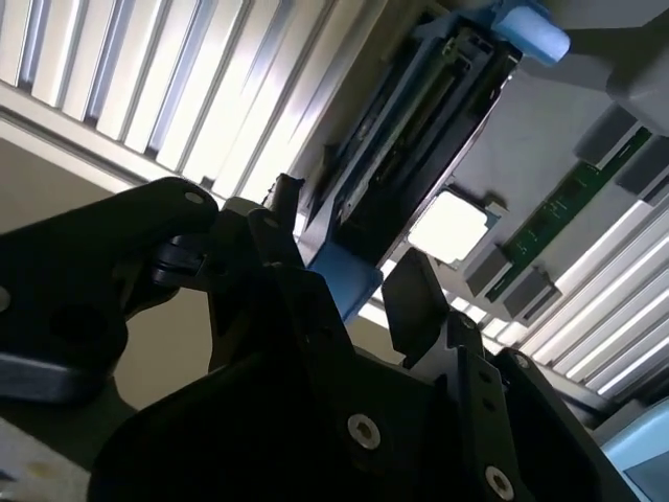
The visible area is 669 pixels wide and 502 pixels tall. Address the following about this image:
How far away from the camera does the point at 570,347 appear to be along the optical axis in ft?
1.11

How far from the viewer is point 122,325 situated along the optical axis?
6.6 cm

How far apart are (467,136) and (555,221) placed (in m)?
0.19

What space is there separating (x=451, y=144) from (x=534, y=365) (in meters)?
0.06

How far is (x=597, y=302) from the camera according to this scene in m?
0.32

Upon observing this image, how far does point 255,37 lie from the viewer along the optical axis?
0.770 feet

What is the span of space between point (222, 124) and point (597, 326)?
321 mm

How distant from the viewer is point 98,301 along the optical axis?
0.221 feet

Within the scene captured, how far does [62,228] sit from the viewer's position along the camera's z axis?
0.08 metres

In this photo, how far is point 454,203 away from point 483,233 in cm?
3.2

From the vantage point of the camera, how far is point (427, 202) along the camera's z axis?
0.380 feet

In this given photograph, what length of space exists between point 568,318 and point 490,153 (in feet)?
0.53

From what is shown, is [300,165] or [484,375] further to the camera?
[300,165]

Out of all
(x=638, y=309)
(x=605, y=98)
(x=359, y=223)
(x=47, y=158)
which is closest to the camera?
(x=359, y=223)

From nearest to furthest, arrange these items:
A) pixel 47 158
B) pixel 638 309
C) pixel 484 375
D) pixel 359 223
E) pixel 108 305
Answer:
pixel 108 305 < pixel 484 375 < pixel 359 223 < pixel 47 158 < pixel 638 309

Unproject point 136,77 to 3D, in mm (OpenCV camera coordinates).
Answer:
(-119, -104, 250)

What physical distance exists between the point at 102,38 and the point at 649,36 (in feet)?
0.86

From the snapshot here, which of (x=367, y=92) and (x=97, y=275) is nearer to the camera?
(x=97, y=275)

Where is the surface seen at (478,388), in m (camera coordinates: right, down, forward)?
(0.031, 0.029, 0.087)

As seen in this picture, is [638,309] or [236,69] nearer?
[236,69]

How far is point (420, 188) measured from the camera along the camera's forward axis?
4.46 inches

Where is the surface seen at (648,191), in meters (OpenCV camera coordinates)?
(0.189, -0.034, 0.245)

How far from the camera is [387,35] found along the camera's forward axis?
22.5 cm
